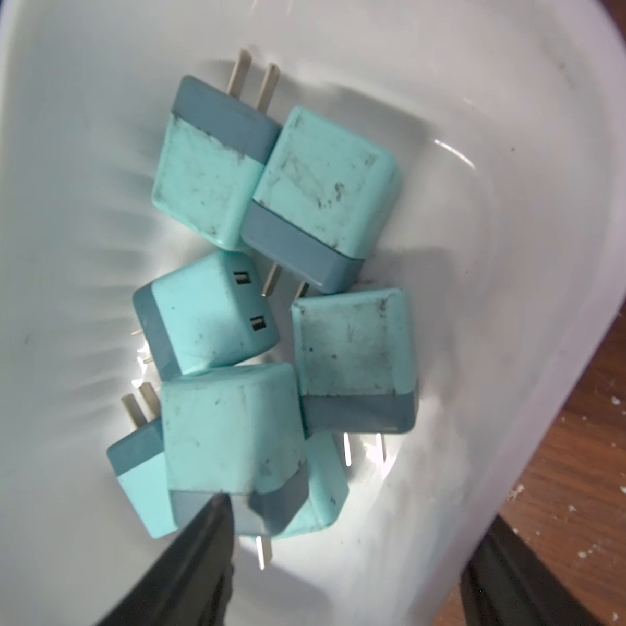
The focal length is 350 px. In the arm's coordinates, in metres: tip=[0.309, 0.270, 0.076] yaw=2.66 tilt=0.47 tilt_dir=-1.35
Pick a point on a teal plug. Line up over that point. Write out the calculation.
Teal plug: at (231, 409)
Where the gripper would land: (378, 431)
Error right in the image ≈ -0.036 m
Error up in the image ≈ 0.022 m
Image right, in the arm's axes = (cos(yaw), sin(yaw)) = (cos(2.66), sin(2.66)) = (-0.886, 0.463)
Image up, in the arm's axes = (-sin(yaw), cos(yaw)) = (-0.463, -0.886)
Move = error right × image right + error up × image up = -0.036 × (-0.886, 0.463) + 0.022 × (-0.463, -0.886) = (0.022, -0.036) m
New position = tip + move = (0.309, 0.270) + (0.022, -0.036) = (0.331, 0.234) m
Distance to move = √(0.022² + (-0.036)²) = 0.042 m
Lined up before moving (within 0.02 m)? 0.042 ≥ 0.02, so no
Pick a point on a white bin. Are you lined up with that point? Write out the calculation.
White bin: at (50, 533)
Where the gripper would land: (378, 431)
Error right in the image ≈ -0.128 m
Error up in the image ≈ -0.041 m
Image right, in the arm's axes = (cos(yaw), sin(yaw)) = (cos(2.66), sin(2.66)) = (-0.886, 0.463)
Image up, in the arm's axes = (-sin(yaw), cos(yaw)) = (-0.463, -0.886)
Move = error right × image right + error up × image up = -0.128 × (-0.886, 0.463) + (-0.041) × (-0.463, -0.886) = (0.132, -0.023) m
New position = tip + move = (0.309, 0.270) + (0.132, -0.023) = (0.441, 0.247) m
Distance to move = √(0.132² + (-0.023)²) = 0.134 m
Lined up (within 0.02 m)? 0.134 ≥ 0.02, so no
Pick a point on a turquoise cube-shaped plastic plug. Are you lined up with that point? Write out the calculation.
Turquoise cube-shaped plastic plug: at (203, 311)
Where the gripper would land: (378, 431)
Error right in the image ≈ -0.056 m
Error up in the image ≈ 0.047 m
Image right, in the arm's axes = (cos(yaw), sin(yaw)) = (cos(2.66), sin(2.66)) = (-0.886, 0.463)
Image up, in the arm's axes = (-sin(yaw), cos(yaw)) = (-0.463, -0.886)
Move = error right × image right + error up × image up = -0.056 × (-0.886, 0.463) + 0.047 × (-0.463, -0.886) = (0.028, -0.068) m
New position = tip + move = (0.309, 0.270) + (0.028, -0.068) = (0.337, 0.202) m
Distance to move = √(0.028² + (-0.068)²) = 0.074 m
Lined up (within 0.02 m)? 0.074 ≥ 0.02, so no
